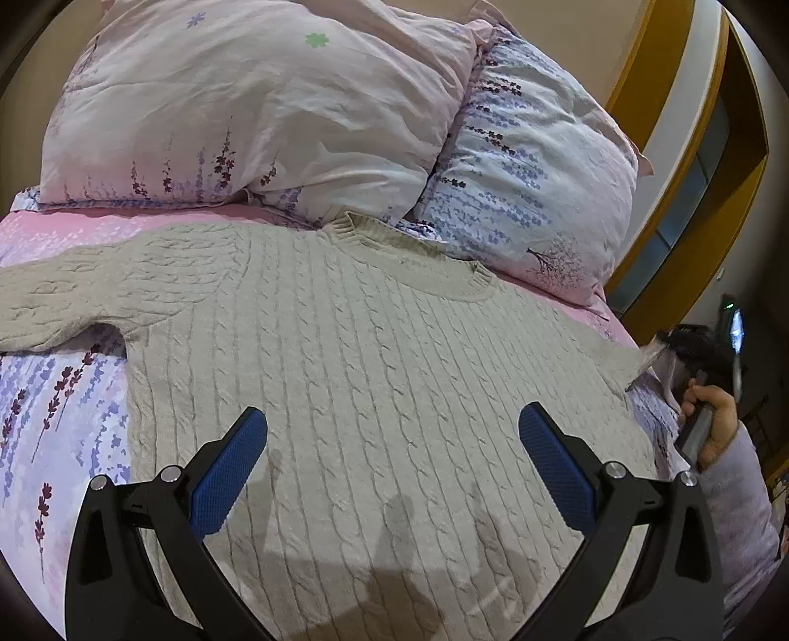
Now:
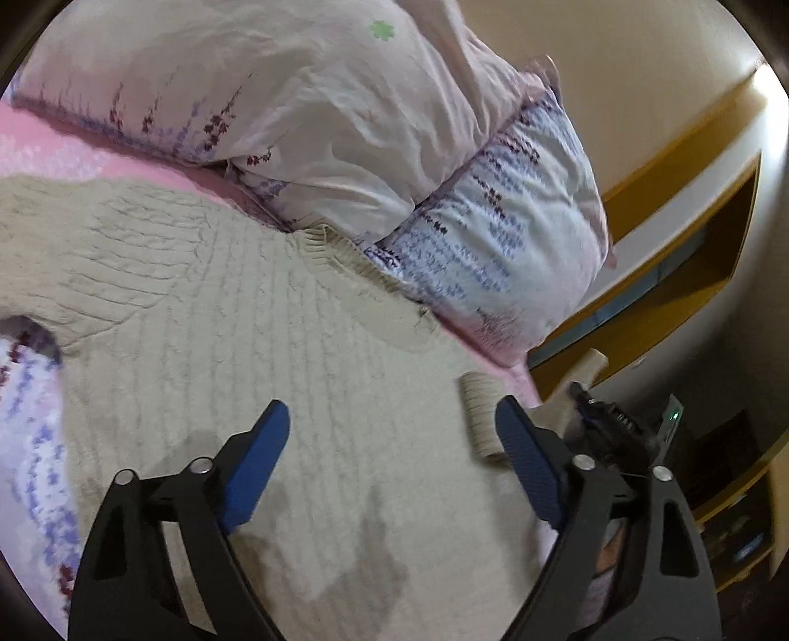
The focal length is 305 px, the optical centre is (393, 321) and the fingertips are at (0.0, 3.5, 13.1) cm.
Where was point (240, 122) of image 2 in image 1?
[240, 154]
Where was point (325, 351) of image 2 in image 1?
[370, 309]
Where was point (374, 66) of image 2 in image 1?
[324, 69]
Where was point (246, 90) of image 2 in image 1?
[234, 128]
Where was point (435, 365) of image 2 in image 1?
[497, 310]
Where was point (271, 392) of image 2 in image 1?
[318, 348]
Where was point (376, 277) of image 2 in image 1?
[414, 245]
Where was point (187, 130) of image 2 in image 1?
[202, 177]
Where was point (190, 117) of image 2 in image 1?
[199, 166]
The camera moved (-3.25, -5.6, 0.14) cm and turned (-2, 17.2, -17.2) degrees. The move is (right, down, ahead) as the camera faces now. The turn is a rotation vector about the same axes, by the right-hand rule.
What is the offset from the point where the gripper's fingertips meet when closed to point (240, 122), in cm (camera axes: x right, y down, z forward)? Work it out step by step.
Same point in image 1: (240, 154)
Lens distortion: too large to triangulate
Depth ≈ 18.1 cm
Right of the camera ≈ -12.1 cm
Down from the camera ≈ -15.7 cm
Offset = (right, down, depth) − fingertips = (-12.1, -15.7, 18.1) − (0.0, 3.5, 13.1) = (-12.1, -19.2, 5.0) cm
Would closing now pinch that exact spot? no
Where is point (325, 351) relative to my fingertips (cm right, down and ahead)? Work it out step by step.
Same point in image 1: (370, 309)
Lens distortion: small
Corrected for the turn = (370, 309) rotated by (2, -17.2, 17.2) degrees = (281, 276)
Shift in y = 276 − 351 = -75 px
Pixels from centre = 276 − 321 = -45 px
Depth = (focal length × move down − pixels from centre × move ahead) ÷ shift = (305 × (-5.6) − (-45) × 0.14) ÷ (-75) = (-1708 − (-6.3)) ÷ (-75) = -1701.7 ÷ (-75) = 22.7 cm
Right of the camera ≈ -5.2 cm
Down from the camera ≈ 2.3 cm
Offset = (right, down, depth) − fingertips = (-5.2, 2.3, 22.7) − (0.0, 3.5, 13.1) = (-5.2, -1.2, 9.6) cm
Would closing now pinch that exact spot? no
